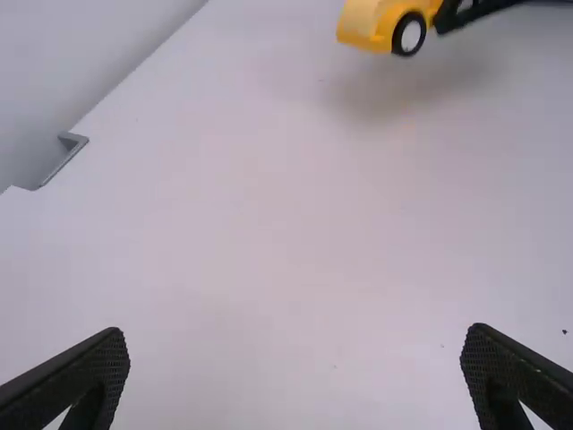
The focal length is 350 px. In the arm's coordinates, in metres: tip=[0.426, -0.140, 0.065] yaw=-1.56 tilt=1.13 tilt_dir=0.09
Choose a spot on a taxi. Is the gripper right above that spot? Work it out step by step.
Taxi: at (380, 21)
Going straight down, the gripper lands at: (327, 411)
Gap right in the image ≈ 0.053 m
Gap up in the image ≈ 0.199 m
Image right, in the arm's axes = (cos(yaw), sin(yaw)) = (cos(-1.56), sin(-1.56)) = (0.011, -1.000)
Image up, in the arm's axes = (-sin(yaw), cos(yaw)) = (1.000, 0.011)
Move = gap right × image right + gap up × image up = 0.053 × (0.011, -1.000) + 0.199 × (1.000, 0.011) = (0.200, -0.051) m
Goal = tip + move = (0.426, -0.140) + (0.200, -0.051) = (0.626, -0.191) m
Length of the move = √(0.200² + (-0.051)²) = 0.206 m
Lined up (within 0.02 m)? 0.206 ≥ 0.02, so no
